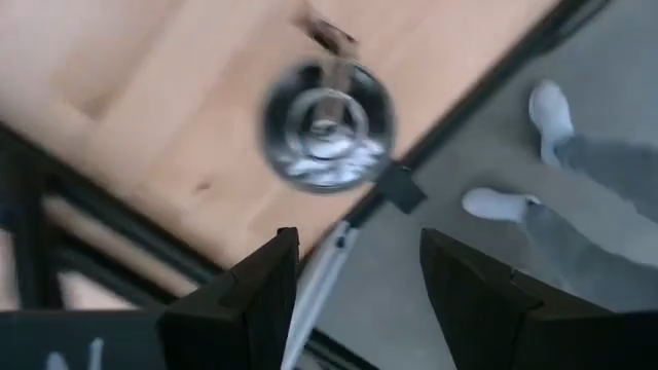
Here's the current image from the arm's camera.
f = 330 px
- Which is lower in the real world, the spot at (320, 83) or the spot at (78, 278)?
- the spot at (78, 278)
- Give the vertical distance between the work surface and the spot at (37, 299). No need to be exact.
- roughly 11 cm
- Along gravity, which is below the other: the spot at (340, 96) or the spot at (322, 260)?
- the spot at (322, 260)
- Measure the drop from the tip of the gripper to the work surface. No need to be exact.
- roughly 17 cm
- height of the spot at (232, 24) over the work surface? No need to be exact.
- roughly 0 cm
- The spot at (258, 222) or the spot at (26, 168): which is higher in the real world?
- the spot at (26, 168)
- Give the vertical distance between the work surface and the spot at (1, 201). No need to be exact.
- roughly 6 cm
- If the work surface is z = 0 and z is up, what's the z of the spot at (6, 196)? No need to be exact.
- roughly 6 cm
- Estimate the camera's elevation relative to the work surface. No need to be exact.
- roughly 27 cm
